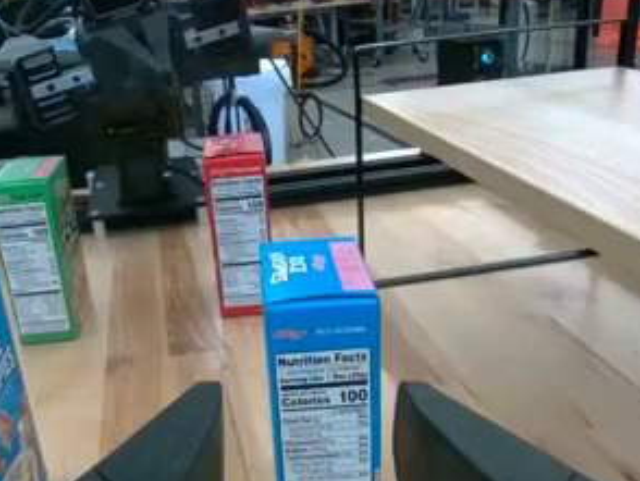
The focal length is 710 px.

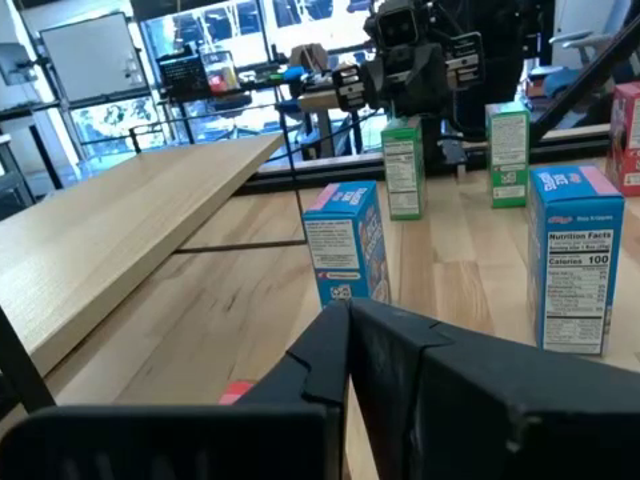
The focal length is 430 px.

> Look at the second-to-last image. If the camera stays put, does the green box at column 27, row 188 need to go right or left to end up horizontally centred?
Right
